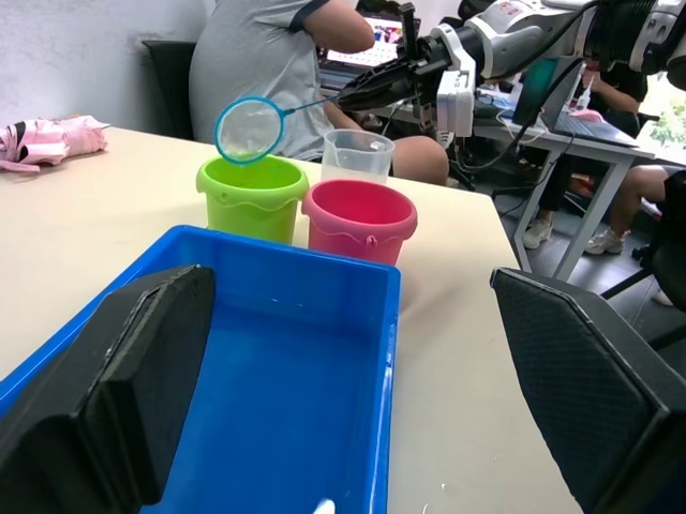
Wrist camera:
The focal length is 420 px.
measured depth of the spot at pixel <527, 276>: 0.09 m
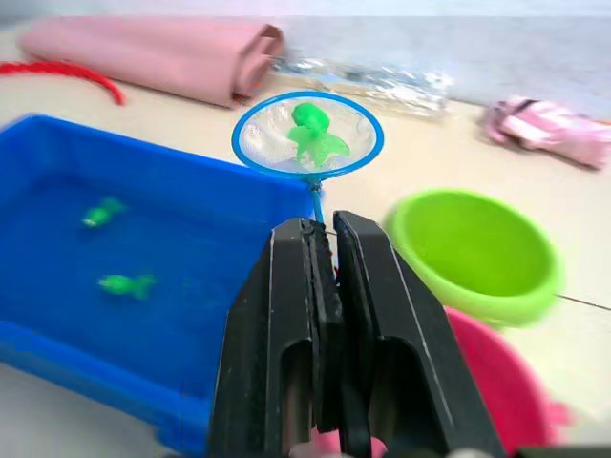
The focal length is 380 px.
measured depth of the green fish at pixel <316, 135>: 0.19 m
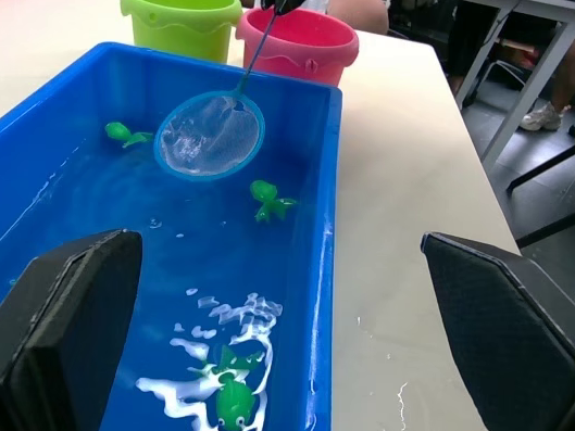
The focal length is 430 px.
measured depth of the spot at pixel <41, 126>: 0.26 m
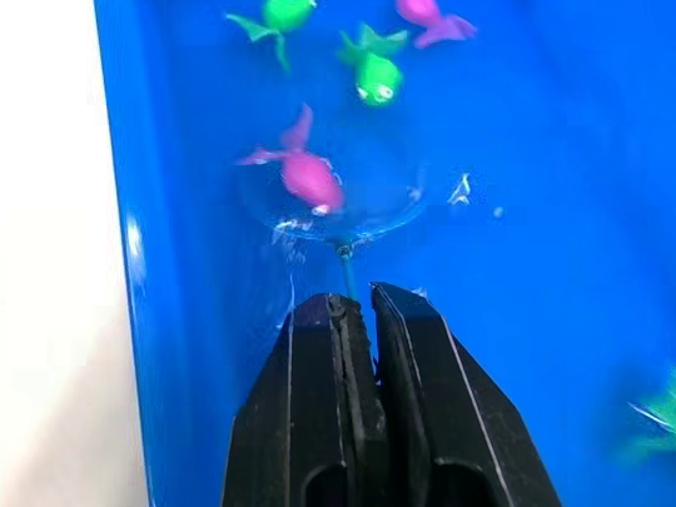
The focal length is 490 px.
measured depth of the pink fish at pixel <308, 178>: 0.16 m
